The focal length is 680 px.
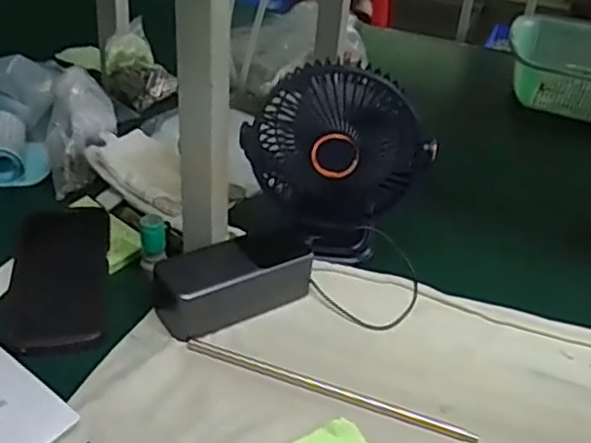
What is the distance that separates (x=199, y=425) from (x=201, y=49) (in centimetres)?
26.8

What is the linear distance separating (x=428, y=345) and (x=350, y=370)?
0.073 m

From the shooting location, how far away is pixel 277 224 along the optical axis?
2.022ft

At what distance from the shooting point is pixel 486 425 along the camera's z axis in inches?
19.95

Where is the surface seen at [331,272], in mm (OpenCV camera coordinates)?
(34, 47, 631)

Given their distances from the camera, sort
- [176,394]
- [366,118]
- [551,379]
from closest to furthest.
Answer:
[176,394], [551,379], [366,118]

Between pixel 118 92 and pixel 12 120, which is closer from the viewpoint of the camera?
pixel 12 120

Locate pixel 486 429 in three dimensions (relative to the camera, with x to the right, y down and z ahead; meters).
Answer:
(0.141, 0.153, 0.502)

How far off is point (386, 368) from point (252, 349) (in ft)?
0.359

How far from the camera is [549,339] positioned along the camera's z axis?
57.6 cm

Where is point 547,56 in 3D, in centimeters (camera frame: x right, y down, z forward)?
(41.7, -27.2, 112.7)

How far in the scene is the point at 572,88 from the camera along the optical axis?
963mm

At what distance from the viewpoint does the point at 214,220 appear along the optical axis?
58.4 cm

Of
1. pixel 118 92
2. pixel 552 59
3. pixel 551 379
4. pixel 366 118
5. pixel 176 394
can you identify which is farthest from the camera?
pixel 552 59

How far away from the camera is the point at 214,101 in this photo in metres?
0.521

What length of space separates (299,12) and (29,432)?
2.814 ft

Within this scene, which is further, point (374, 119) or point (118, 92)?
point (118, 92)

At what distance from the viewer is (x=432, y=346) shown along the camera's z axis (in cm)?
56.9

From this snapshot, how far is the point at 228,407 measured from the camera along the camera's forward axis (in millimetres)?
486

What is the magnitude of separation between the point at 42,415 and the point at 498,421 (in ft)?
1.081

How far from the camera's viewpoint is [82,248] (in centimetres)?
61.6

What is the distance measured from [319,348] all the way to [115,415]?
6.77 inches

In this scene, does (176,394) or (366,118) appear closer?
(176,394)
